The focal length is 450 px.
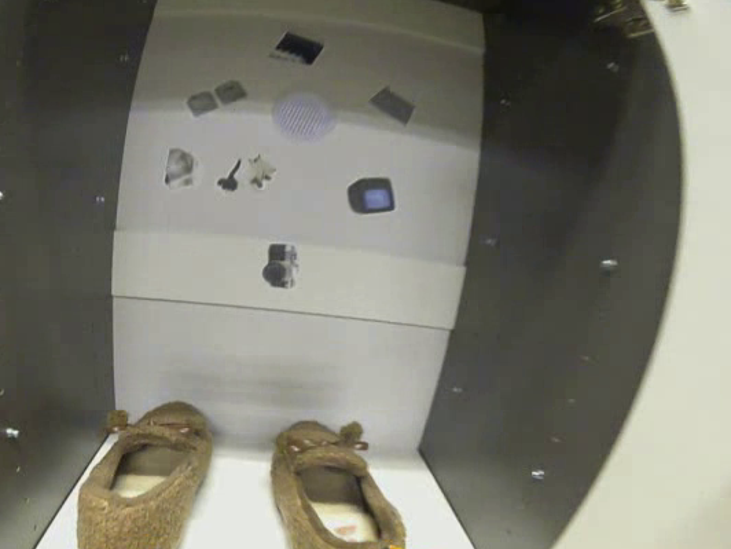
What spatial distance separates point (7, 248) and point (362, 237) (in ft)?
0.990

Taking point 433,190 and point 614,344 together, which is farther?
point 433,190

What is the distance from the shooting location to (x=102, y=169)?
0.327m

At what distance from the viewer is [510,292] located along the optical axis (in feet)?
1.156

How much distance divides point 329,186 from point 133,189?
182mm

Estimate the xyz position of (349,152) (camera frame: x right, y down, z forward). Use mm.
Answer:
(-10, -136, 424)

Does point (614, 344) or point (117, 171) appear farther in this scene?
point (117, 171)

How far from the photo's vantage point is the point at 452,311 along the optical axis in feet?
1.463

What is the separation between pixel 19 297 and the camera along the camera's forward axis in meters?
0.212

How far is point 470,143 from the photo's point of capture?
1.459 feet

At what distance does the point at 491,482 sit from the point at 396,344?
182 millimetres

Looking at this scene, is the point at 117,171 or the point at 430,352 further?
the point at 430,352

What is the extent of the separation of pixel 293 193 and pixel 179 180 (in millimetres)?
107

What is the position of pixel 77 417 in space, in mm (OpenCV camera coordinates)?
(-233, 126, 294)

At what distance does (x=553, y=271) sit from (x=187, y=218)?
31.1 cm

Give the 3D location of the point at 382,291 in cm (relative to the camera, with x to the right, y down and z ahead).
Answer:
(1.7, 1.7, 43.2)

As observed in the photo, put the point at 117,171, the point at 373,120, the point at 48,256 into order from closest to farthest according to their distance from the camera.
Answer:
the point at 48,256 → the point at 117,171 → the point at 373,120

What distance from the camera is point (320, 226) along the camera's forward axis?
420mm

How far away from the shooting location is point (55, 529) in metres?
0.213

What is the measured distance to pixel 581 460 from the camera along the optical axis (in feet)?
0.719

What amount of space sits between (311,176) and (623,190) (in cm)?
27.6

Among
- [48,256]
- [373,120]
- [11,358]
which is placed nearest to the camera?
[11,358]

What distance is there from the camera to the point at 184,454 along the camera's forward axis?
0.276 m
